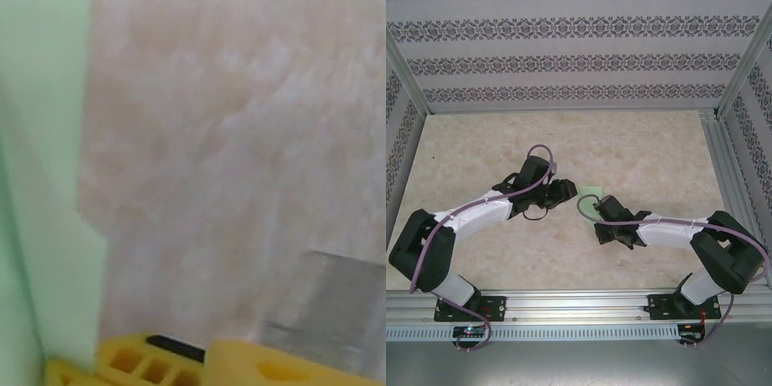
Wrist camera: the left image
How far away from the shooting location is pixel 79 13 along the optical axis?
22.6cm

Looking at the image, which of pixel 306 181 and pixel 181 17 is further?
pixel 306 181

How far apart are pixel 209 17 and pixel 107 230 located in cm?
10.9

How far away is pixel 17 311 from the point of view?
0.740ft

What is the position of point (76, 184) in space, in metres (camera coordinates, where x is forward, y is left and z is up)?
(0.240, 0.043, 0.003)

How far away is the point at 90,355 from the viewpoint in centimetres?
22.5

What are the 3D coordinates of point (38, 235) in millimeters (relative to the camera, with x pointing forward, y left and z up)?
(228, 55, -15)

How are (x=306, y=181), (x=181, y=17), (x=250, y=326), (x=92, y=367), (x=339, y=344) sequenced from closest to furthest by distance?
(x=339, y=344), (x=92, y=367), (x=181, y=17), (x=250, y=326), (x=306, y=181)

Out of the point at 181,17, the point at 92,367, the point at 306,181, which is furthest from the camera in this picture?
the point at 306,181

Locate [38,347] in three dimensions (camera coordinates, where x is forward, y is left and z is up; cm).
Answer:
(23.7, 5.7, -5.7)

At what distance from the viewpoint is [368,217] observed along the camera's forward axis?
0.49 meters

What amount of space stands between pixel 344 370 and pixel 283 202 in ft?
0.79

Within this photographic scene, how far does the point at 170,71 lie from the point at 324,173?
0.17 meters

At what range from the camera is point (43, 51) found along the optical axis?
21.5cm

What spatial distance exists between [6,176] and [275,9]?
7.45 inches

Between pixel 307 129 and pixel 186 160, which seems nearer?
pixel 186 160

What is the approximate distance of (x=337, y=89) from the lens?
0.42m

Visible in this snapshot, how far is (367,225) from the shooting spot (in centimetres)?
48.8

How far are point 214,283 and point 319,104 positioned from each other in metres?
0.13

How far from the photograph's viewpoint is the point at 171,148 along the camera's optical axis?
28.6 centimetres

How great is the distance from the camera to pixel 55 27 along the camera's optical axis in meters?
0.22

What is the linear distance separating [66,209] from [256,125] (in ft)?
0.45

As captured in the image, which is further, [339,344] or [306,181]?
[306,181]
